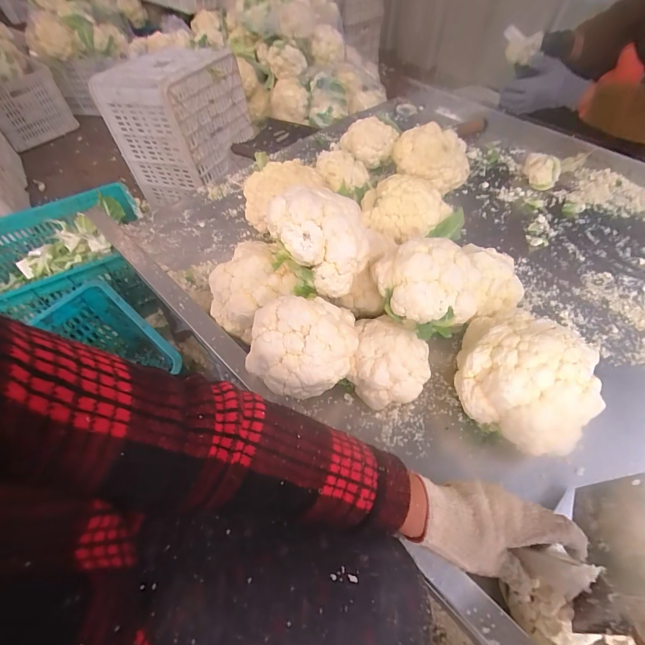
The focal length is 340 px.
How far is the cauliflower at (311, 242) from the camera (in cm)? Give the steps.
Endpoints: (323, 186), (322, 296)
Actual span ≈ 15.1 cm
Span in the image = √((323 - 322)² + (296 - 186)²) = 110 px
Depth = focal length × actual span / span in the image = 340 × 15.1 / 110 = 46.7 cm
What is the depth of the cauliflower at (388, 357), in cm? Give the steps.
Endpoints: (384, 315), (384, 408)
Actual span ≈ 13.9 cm
Span in the image = 408 - 315 = 93 px
Depth = focal length × actual span / span in the image = 340 × 13.9 / 93 = 50.8 cm
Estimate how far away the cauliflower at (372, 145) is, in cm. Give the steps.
Endpoints: (348, 127), (390, 156)
Actual span ≈ 12.6 cm
Span in the image = √((390 - 348)² + (156 - 127)²) = 51 px
Depth = focal length × actual span / span in the image = 340 × 12.6 / 51 = 84.0 cm
